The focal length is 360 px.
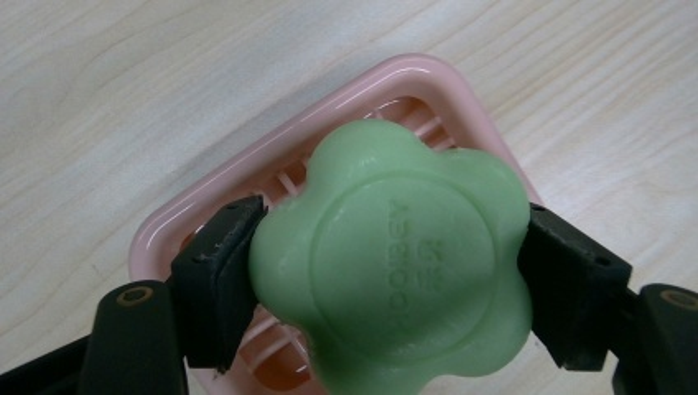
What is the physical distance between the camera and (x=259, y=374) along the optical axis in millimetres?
142

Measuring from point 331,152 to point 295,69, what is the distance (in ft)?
0.261

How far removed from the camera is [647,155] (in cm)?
15.0

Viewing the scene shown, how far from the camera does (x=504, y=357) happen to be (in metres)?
0.076

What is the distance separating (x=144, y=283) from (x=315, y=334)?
35mm

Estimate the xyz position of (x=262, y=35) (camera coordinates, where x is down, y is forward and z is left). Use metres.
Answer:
(-0.063, 0.138, 0.034)

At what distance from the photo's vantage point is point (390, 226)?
0.070 m

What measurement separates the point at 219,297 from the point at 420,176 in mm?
45

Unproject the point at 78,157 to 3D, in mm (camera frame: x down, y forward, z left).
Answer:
(-16, 136, 104)

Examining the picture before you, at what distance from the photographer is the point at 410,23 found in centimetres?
14.1

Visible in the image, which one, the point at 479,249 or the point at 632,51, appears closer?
the point at 479,249

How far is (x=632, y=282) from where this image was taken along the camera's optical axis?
0.152m

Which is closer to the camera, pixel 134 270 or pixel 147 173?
pixel 134 270

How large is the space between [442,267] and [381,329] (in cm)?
1.8

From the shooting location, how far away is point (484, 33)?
143 millimetres

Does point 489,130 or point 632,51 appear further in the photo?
point 632,51

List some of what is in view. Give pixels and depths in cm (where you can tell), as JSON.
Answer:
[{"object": "pale green flower-shaped soap", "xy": [395, 260], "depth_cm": 7.1}, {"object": "pink slotted soap dish", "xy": [204, 211]}]

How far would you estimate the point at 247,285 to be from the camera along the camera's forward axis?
0.079 meters
